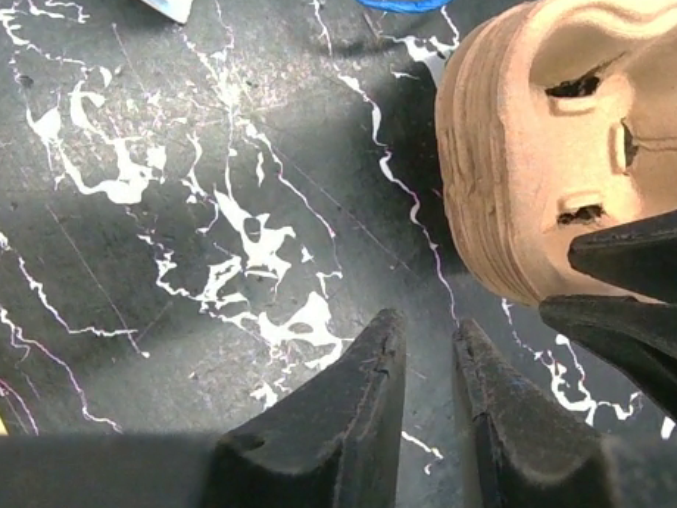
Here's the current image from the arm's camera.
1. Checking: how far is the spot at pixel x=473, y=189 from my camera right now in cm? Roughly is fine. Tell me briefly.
The camera sees the spot at pixel x=473, y=189 at a depth of 20 centimeters.
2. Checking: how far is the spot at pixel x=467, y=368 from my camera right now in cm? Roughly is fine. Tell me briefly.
The camera sees the spot at pixel x=467, y=368 at a depth of 11 centimeters.
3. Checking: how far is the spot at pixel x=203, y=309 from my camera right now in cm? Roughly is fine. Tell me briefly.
The camera sees the spot at pixel x=203, y=309 at a depth of 24 centimeters.
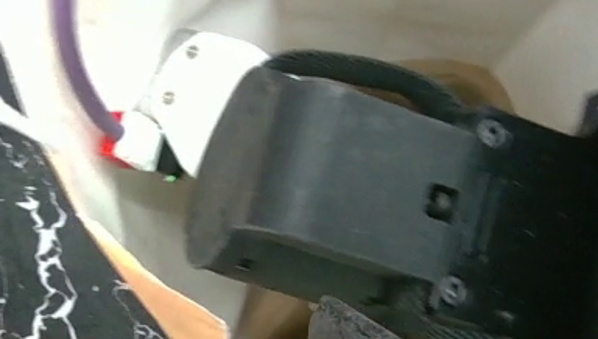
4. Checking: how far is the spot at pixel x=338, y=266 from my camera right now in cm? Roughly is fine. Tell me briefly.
The camera sees the spot at pixel x=338, y=266 at a depth of 16 centimeters.
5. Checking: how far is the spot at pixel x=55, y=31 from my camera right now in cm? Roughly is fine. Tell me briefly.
The camera sees the spot at pixel x=55, y=31 at a depth of 20 centimeters.
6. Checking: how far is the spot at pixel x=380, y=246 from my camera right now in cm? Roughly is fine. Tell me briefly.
The camera sees the spot at pixel x=380, y=246 at a depth of 15 centimeters.
